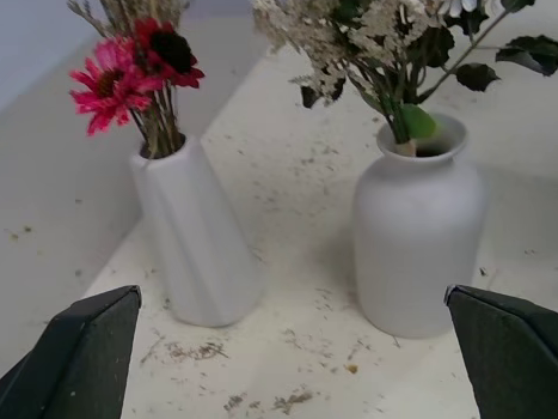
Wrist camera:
- viewer distance to the daisy bouquet at pixel <371, 34>: 18.5 cm
- depth reading for the tall slim white ceramic vase at pixel <208, 266>: 31.5 cm
- the tall slim white ceramic vase at pixel <208, 266> grasp width: 5.7 cm
- the tall slim white ceramic vase at pixel <208, 266> to the daisy bouquet at pixel <371, 34> straight line: 17.5 cm
